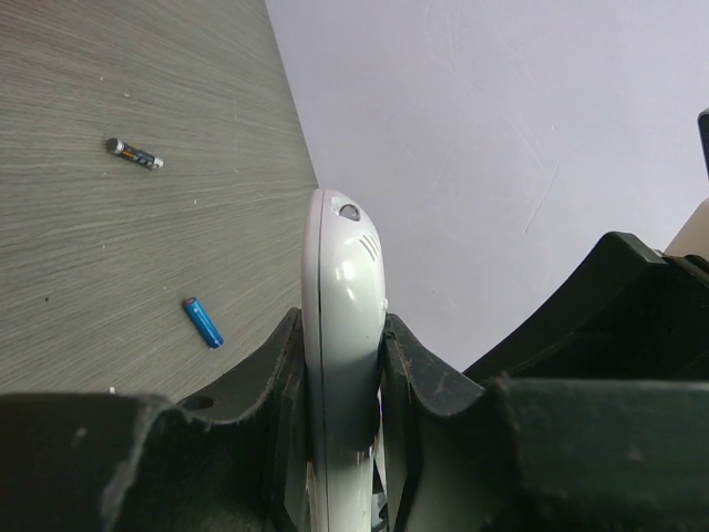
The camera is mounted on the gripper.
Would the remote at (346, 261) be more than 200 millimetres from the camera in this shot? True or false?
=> false
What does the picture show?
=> A black gripper holds a white plastic device above a wood-grain surface where two small batteries lie.
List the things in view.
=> White handheld device, two batteries, black gripper, wood-grain surface, pale plain surface
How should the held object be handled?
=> Grip it firmly but gently by its sides so the plastic case isn't cracked or dropped.
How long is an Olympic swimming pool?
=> 50 metres
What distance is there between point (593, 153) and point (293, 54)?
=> approx. 503 millimetres
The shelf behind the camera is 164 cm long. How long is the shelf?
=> The shelf is 164 cm long.
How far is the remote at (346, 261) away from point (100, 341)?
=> approx. 199 millimetres
